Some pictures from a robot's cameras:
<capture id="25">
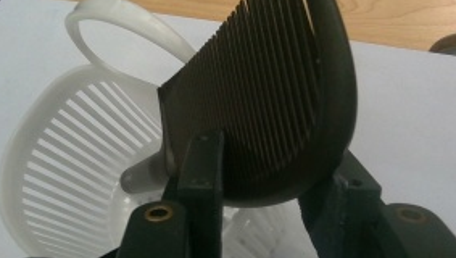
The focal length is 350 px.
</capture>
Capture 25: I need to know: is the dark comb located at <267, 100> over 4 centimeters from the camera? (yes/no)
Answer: Yes
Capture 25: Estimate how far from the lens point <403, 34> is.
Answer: 27.0 centimeters
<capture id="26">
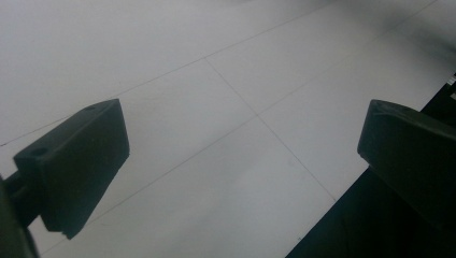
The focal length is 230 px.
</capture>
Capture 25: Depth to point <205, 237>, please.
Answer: 7.5 centimeters
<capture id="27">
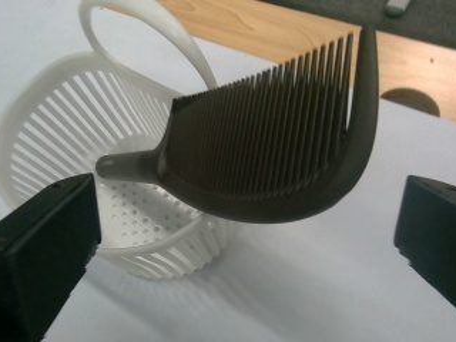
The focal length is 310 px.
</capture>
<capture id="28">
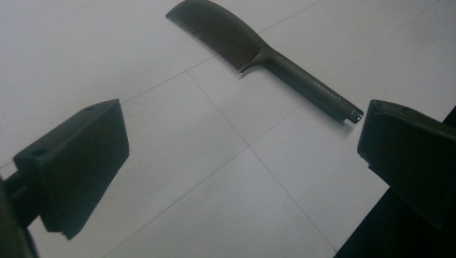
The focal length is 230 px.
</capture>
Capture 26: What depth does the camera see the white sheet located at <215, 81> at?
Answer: 25.3 centimeters
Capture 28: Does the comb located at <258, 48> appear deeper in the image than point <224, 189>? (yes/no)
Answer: Yes
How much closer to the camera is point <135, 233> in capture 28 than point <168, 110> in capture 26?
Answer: 6.3 centimeters
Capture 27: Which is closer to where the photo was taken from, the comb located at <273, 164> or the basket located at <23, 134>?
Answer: The comb
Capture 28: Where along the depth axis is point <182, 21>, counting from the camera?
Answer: 24.5 centimeters
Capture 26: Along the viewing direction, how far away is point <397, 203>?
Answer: 21.7 centimeters
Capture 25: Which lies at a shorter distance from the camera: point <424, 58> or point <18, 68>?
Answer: Point <424, 58>
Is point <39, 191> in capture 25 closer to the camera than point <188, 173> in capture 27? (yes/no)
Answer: No
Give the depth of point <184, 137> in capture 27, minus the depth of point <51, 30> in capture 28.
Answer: -7.5 centimeters
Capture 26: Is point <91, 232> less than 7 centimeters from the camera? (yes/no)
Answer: No
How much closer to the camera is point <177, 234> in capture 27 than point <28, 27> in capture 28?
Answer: 8.7 centimeters
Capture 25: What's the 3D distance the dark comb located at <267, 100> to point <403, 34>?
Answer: 23.0 centimeters
